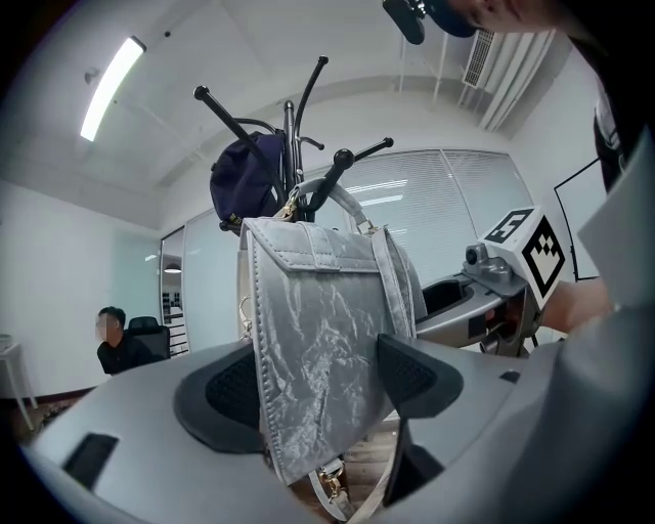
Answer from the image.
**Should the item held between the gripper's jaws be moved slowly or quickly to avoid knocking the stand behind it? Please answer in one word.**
Slowly

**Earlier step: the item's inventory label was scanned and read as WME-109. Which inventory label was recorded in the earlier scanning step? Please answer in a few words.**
Label WME-109

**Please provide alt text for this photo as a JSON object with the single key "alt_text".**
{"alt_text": "Wide-angle view from a gripper in a white office, with a grey handbag in front of a dark coat stand and a person seated in the background."}

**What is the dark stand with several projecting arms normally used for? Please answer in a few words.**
Hanging coats and bags

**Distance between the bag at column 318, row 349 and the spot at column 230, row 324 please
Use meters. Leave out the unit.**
1.79

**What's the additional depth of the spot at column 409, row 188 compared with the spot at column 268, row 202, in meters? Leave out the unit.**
0.98

